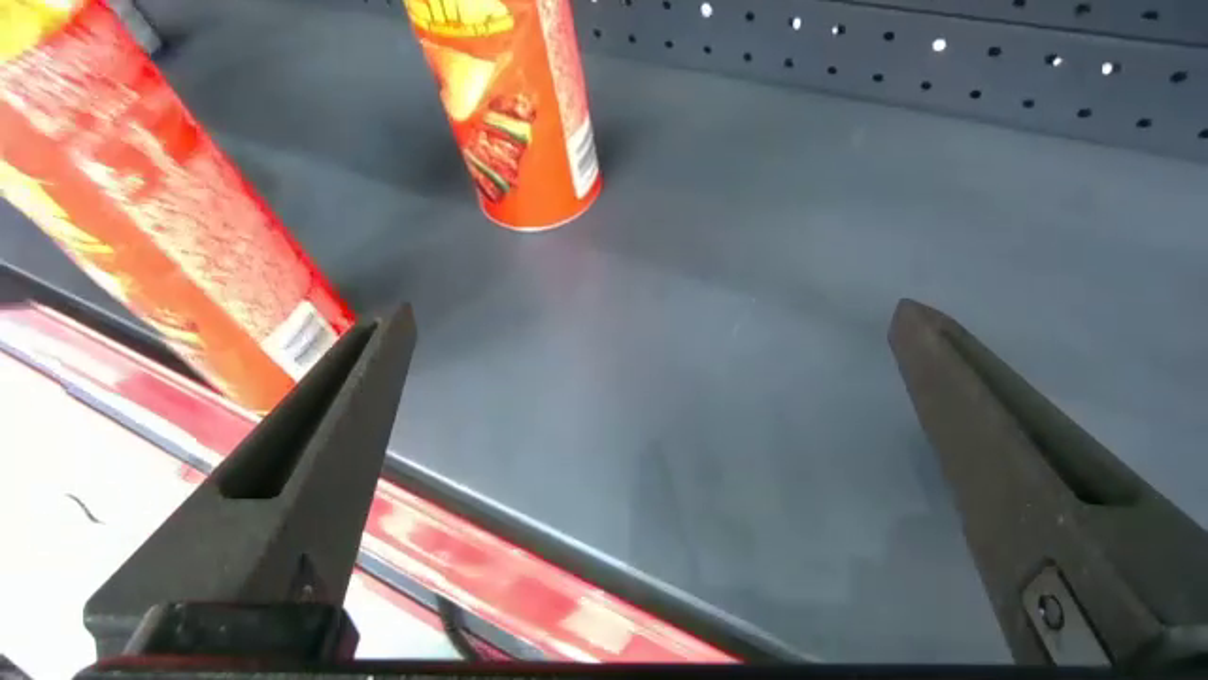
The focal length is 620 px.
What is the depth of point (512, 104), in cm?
25.9
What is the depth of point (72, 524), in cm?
126.8
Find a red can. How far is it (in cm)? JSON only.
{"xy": [501, 48], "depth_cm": 23.8}
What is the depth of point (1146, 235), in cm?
27.4
